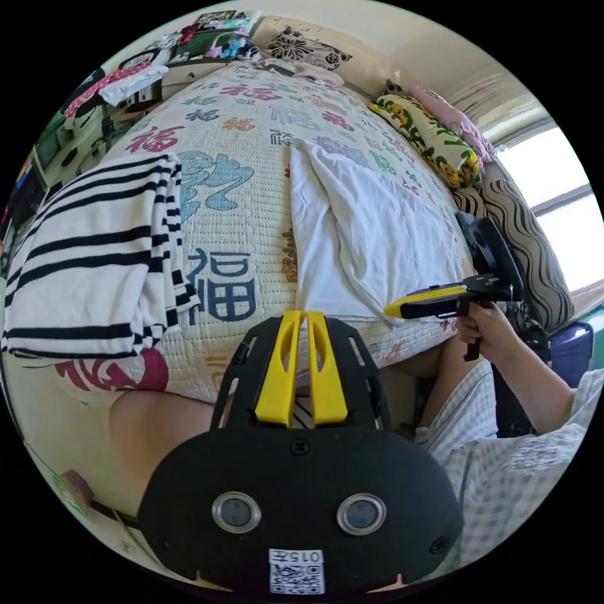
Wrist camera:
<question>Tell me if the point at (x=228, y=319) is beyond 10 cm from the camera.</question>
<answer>yes</answer>
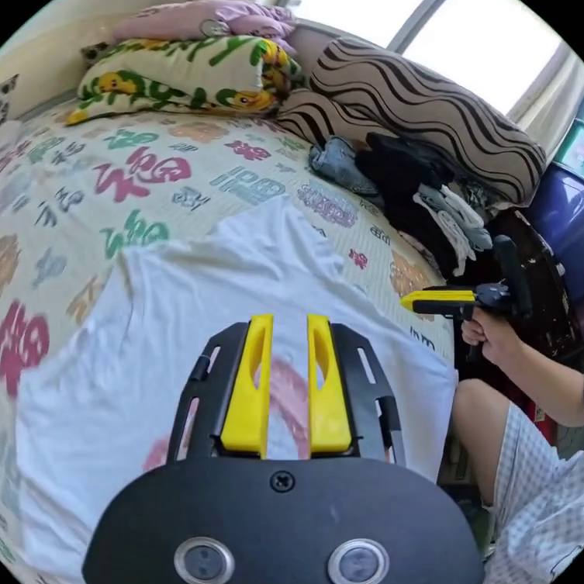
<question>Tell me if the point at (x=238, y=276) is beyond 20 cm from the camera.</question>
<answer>yes</answer>
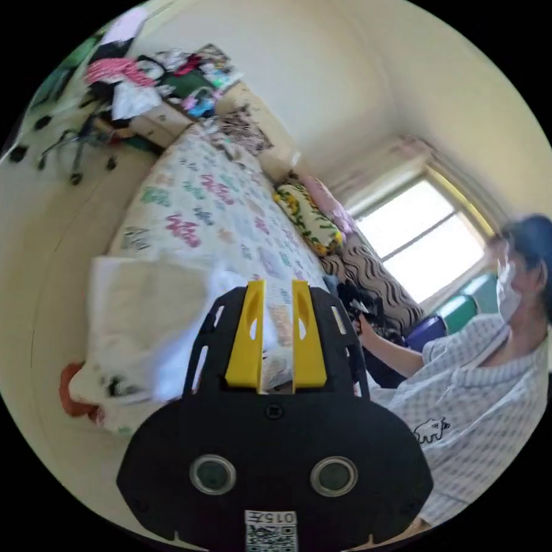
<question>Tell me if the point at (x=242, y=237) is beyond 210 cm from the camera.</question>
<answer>no</answer>
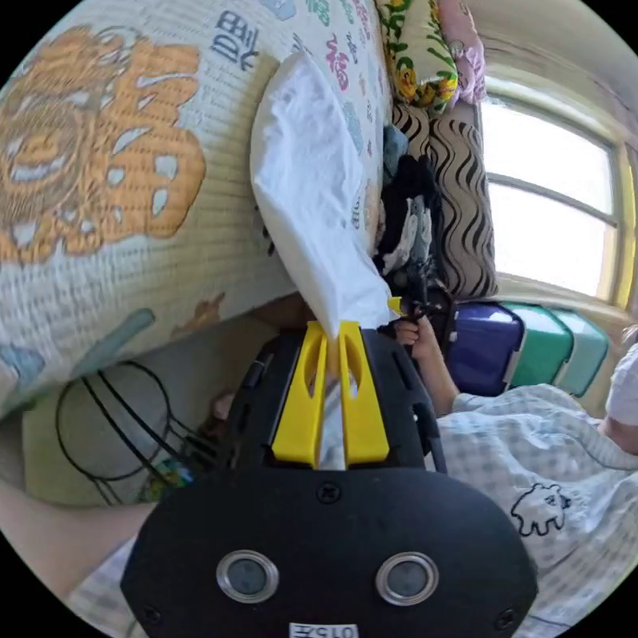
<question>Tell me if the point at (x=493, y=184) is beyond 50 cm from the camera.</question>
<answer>yes</answer>
